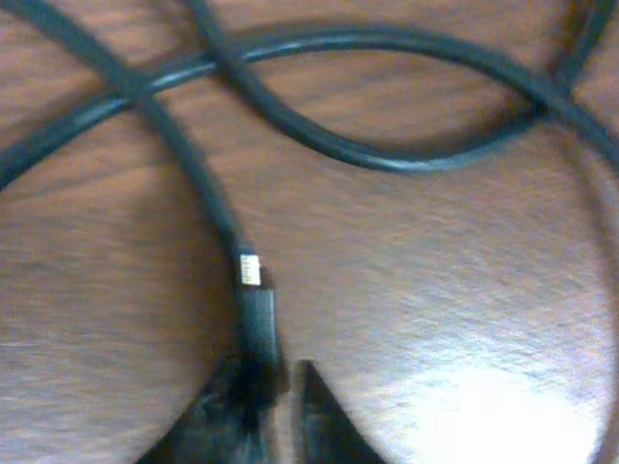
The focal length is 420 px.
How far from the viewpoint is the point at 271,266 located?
10.1 centimetres

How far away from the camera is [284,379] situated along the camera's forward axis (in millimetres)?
102

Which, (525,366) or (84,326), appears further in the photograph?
(525,366)

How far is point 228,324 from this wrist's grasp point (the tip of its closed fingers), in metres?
0.016

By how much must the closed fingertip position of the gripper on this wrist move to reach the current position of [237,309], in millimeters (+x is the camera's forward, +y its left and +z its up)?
(4, 8, 15)

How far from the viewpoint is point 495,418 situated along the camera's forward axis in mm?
114

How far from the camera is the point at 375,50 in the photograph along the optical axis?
105 millimetres

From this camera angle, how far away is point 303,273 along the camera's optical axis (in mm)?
103

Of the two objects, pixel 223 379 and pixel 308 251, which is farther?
pixel 308 251

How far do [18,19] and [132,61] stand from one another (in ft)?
0.085

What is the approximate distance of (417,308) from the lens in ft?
0.357

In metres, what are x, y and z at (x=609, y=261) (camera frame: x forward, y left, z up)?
(0.120, -0.082, -0.008)

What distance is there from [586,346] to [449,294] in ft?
0.141

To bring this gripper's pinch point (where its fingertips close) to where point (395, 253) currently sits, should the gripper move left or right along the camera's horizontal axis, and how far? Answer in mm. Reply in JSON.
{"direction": "right", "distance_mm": 30}

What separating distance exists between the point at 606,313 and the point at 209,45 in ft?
0.413

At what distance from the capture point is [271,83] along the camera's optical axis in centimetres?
10.0

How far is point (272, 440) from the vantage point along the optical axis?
101 millimetres

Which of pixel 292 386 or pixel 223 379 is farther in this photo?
pixel 292 386

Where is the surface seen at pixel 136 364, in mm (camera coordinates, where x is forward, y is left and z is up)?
(95, 41, -31)

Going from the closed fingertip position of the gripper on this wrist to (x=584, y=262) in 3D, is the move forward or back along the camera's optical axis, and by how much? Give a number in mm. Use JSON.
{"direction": "forward", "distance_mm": 24}

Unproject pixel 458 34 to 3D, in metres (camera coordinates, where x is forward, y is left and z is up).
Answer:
(0.110, -0.038, 0.051)

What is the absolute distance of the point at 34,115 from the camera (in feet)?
0.293

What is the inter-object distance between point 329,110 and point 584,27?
0.073 meters

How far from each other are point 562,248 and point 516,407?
4.5cm
